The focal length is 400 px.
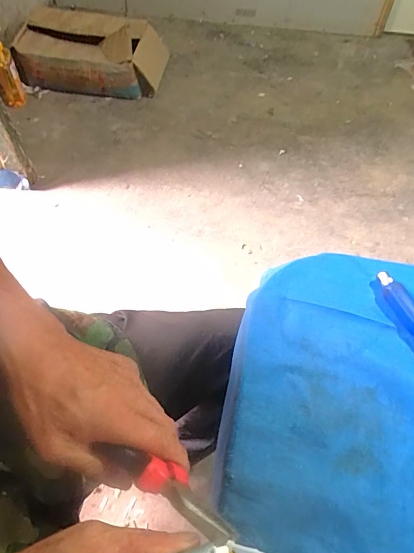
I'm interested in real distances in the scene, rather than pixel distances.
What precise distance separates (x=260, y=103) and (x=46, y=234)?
103.8 cm

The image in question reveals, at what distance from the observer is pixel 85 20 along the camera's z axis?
5.504 ft

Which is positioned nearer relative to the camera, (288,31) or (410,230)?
(410,230)

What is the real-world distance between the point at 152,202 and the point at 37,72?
0.814 meters

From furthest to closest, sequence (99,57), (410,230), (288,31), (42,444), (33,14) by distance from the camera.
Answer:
(288,31) > (33,14) > (99,57) > (410,230) > (42,444)

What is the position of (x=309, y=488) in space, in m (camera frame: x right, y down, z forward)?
(0.082, 0.168, 0.310)

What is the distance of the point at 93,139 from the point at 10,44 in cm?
55.5

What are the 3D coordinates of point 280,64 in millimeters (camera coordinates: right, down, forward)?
(312, -903, 1746)

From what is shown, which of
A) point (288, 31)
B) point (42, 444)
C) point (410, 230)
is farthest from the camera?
point (288, 31)

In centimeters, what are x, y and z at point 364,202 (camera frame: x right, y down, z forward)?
(52.2, -24.3, 134.5)

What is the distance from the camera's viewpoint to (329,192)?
139.1 cm

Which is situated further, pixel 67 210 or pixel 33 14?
pixel 33 14

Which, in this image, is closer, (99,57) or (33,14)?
(99,57)

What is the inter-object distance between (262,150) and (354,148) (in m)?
0.341

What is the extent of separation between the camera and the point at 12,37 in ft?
5.291

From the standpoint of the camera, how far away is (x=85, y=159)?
4.637 feet

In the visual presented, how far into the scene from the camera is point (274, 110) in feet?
5.515

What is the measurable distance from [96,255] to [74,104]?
0.680 metres

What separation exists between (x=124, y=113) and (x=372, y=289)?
144.7 cm

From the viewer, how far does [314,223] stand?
131.3cm

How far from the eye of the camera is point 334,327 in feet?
1.288

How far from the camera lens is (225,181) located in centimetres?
142.5

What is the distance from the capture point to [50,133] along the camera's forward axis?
1.462 meters
